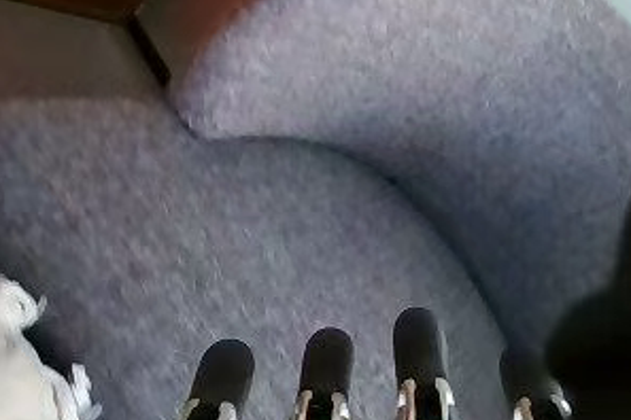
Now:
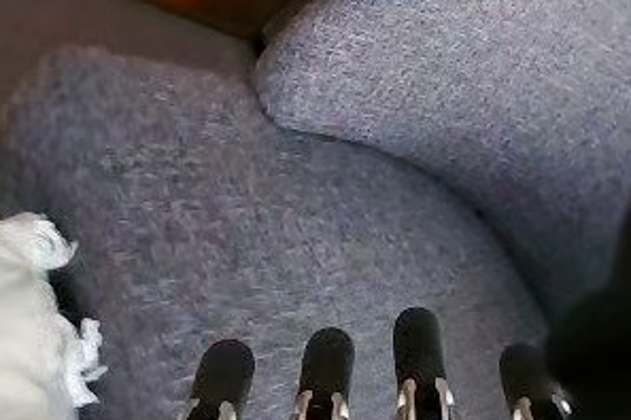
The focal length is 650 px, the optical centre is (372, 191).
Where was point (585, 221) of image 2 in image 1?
[486, 175]
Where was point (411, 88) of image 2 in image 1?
[321, 83]
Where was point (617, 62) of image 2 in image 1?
[497, 31]
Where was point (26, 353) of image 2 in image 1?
[29, 412]
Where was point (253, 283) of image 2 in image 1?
[220, 300]
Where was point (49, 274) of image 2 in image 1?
[25, 332]
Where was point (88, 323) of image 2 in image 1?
[75, 370]
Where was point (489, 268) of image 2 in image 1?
[407, 231]
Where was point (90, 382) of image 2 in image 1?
out of view
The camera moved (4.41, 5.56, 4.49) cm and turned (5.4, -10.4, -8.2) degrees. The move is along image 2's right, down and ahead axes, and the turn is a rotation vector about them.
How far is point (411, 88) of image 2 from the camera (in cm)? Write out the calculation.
Same point in image 1: (321, 83)
Lens distortion: small
Corrected for the turn = (321, 83) rotated by (-5.4, 10.4, 8.2) degrees = (450, 147)
Disparity in y = 147 − 88 = 59 px
Pixels from centre = 147 − 191 = -44 px
Depth = (focal length × move down − pixels from centre × move ahead) / disparity = (650 × 5.56 − (-44) × 4.49) / 59 = (3614 − (-197.56)) / 59 = 3811.56 / 59 = 64.6 cm
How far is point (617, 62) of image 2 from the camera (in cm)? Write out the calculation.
Same point in image 1: (497, 31)
Lens distortion: small
Corrected for the turn = (497, 31) rotated by (-5.4, 10.4, 8.2) degrees = (640, 116)
Disparity in y = 116 − 62 = 54 px
Pixels from centre = 116 − 191 = -75 px
Depth = (focal length × move down − pixels from centre × move ahead) / disparity = (650 × 5.56 − (-75) × 4.49) / 54 = (3614 − (-336.75)) / 54 = 3950.75 / 54 = 73.2 cm
